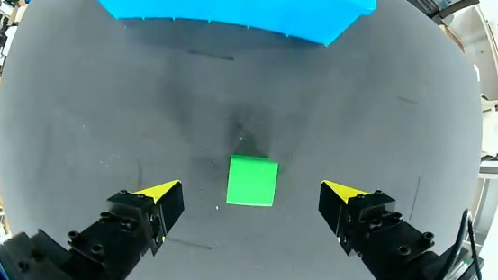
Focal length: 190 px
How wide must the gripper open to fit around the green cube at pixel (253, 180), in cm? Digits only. 2.8
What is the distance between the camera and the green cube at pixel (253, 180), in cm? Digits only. 10.8
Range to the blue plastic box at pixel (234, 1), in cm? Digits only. 11.6
